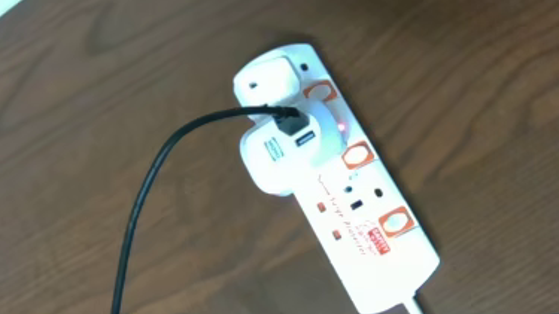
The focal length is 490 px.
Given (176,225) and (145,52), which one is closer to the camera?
(176,225)

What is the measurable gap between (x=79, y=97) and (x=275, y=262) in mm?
245

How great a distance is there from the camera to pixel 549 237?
32.7 cm

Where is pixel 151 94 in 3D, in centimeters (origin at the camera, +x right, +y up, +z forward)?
(-11.4, 5.5, 43.6)

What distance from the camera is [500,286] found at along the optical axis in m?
0.328

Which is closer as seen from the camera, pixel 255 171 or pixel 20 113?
pixel 255 171

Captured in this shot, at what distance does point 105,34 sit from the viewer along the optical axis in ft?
1.519

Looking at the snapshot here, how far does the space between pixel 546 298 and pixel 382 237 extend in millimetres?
117

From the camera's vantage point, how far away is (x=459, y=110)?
1.192 ft

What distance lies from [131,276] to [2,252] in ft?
0.474

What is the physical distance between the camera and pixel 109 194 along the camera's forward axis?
1.411ft

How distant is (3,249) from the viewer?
45.1cm

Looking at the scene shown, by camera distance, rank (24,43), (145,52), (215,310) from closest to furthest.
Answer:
(215,310)
(145,52)
(24,43)

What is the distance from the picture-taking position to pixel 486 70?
0.365 metres

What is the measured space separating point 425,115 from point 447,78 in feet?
0.108

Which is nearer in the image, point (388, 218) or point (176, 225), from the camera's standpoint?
point (388, 218)

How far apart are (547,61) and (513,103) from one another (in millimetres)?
38

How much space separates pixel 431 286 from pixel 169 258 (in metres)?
0.211

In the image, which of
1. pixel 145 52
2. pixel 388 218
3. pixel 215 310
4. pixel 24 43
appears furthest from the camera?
pixel 24 43

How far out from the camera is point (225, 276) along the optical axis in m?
0.385

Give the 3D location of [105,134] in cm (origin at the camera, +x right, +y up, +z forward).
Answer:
(-15.9, 2.0, 44.3)

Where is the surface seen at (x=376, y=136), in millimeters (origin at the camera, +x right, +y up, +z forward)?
(74, 15, 373)

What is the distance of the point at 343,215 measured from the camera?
1.113ft
